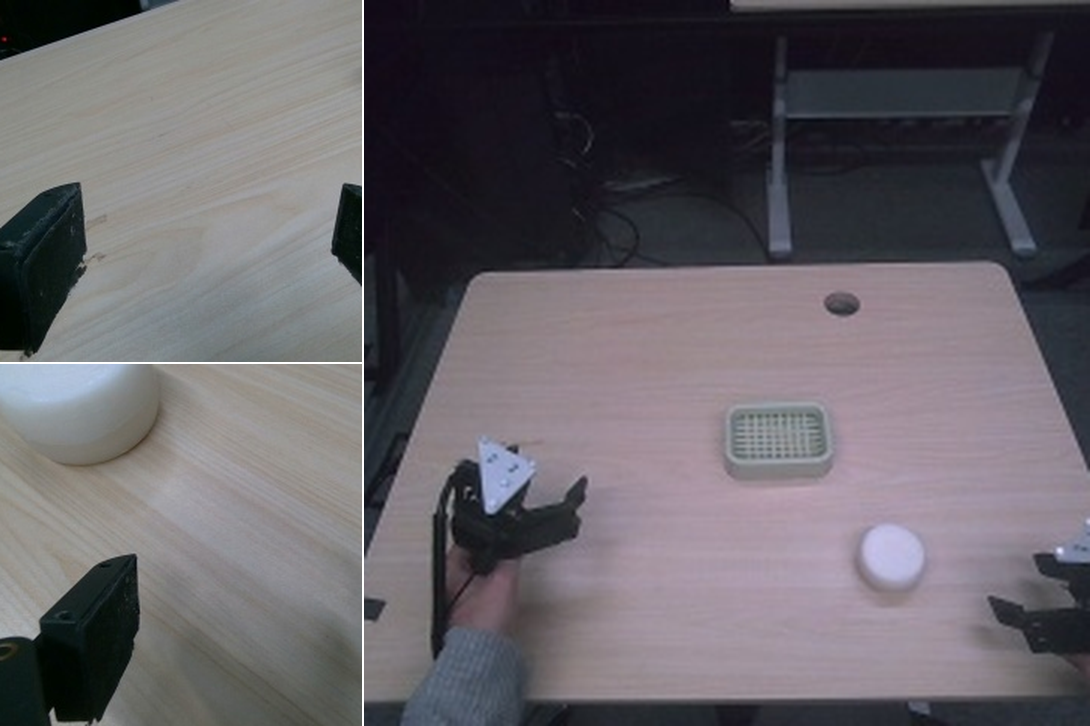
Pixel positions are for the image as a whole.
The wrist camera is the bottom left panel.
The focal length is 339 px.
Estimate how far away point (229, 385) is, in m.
0.167
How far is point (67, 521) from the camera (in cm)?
13.8
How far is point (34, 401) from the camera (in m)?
0.120
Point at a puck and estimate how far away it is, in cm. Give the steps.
Pixel: (73, 406)
Endpoints: (2, 414), (155, 414)
Size in the image = 155 - 2 = 153 px
Real size ≈ 5.9 cm
Depth = focal length · real size / size in the image = 339 · 5.9 / 153 = 13.1 cm
